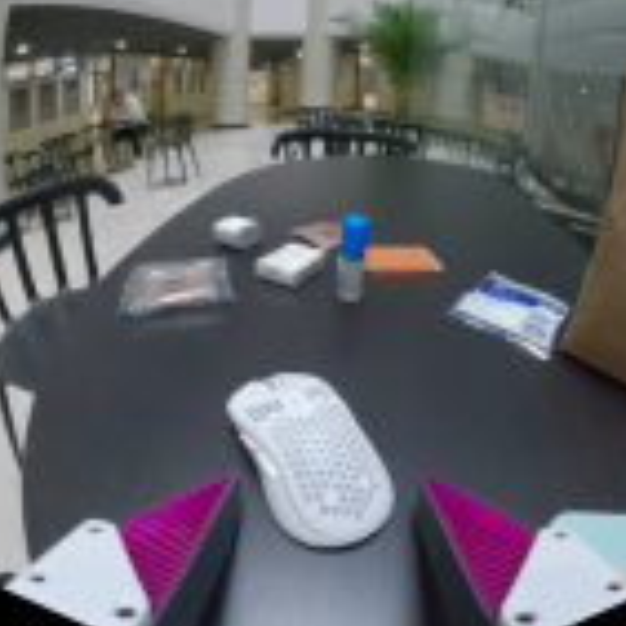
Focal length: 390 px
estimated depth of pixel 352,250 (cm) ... 34.9
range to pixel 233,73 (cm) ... 666.3
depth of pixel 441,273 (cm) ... 44.0
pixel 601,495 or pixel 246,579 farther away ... pixel 601,495
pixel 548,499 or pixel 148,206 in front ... pixel 548,499
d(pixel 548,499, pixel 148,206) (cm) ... 371.3
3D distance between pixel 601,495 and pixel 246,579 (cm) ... 22.2
